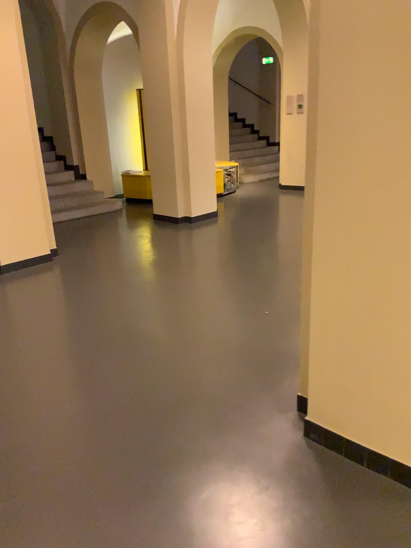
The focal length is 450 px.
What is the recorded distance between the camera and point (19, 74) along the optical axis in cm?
439

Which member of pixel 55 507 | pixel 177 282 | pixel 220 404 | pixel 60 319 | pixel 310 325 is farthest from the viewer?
pixel 177 282

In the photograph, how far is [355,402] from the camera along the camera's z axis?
1.83 m

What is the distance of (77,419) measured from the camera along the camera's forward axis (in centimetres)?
224

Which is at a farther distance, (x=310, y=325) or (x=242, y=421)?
(x=242, y=421)

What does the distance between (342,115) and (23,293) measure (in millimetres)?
3261

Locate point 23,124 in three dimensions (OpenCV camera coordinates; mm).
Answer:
(-1760, -1398, 4402)

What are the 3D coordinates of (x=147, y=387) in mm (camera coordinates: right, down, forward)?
(-315, 661, 2506)

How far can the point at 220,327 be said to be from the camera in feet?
10.4

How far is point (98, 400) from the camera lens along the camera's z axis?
7.85 ft

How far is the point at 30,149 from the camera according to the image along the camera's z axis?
4.48m

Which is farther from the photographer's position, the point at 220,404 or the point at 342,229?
the point at 220,404

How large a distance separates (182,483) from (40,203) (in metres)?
3.66

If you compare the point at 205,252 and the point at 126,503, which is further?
the point at 205,252

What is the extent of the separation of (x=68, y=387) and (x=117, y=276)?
73.4 inches

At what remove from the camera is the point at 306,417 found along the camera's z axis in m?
2.05

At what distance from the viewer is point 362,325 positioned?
172cm

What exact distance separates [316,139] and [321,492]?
4.49 feet

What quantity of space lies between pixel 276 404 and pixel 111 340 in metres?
1.26

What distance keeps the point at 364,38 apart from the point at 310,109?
360mm

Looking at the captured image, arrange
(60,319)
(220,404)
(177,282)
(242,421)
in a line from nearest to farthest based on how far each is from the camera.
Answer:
(242,421)
(220,404)
(60,319)
(177,282)

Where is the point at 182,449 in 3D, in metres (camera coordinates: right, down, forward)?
(-0.10, 0.81, 2.01)

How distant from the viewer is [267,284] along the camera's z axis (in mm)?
3912
